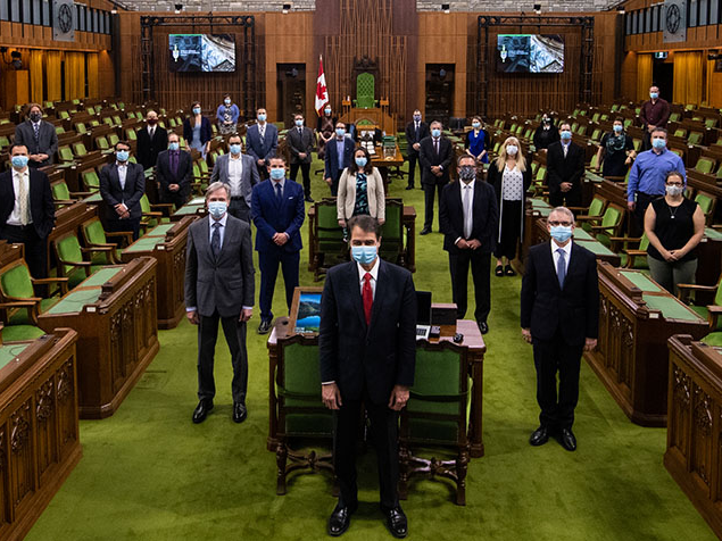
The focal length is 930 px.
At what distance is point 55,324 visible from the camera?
6.28 metres

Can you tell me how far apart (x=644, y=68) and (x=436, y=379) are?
80.8 ft

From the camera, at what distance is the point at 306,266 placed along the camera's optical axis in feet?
35.9

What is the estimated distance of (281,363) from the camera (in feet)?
17.3

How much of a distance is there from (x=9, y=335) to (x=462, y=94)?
22387 millimetres

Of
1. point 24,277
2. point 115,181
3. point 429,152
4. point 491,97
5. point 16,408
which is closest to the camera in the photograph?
point 16,408

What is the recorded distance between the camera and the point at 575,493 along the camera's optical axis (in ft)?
17.0

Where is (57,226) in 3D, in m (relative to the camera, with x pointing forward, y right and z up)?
(8.08, -2.62, 0.38)

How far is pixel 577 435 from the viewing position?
6.04 meters

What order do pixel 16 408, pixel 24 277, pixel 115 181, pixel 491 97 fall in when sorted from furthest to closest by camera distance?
pixel 491 97
pixel 115 181
pixel 24 277
pixel 16 408

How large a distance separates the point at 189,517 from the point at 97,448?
120 centimetres

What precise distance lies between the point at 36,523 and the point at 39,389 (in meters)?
0.69

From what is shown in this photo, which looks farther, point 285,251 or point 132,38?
point 132,38

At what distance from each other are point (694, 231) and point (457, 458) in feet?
11.5

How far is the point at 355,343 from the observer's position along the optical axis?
4.45 m

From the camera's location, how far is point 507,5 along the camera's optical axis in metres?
29.3

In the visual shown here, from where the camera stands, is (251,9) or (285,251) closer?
(285,251)

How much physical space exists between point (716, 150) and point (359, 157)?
6.65 meters

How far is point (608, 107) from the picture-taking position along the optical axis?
26.0m

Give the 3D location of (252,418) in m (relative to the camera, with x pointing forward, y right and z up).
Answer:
(6.29, -0.73, -1.00)

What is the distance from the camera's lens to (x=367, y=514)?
16.1 feet

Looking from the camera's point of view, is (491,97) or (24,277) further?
(491,97)

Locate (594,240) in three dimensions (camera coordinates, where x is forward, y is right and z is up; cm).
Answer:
(883, 221, 29)
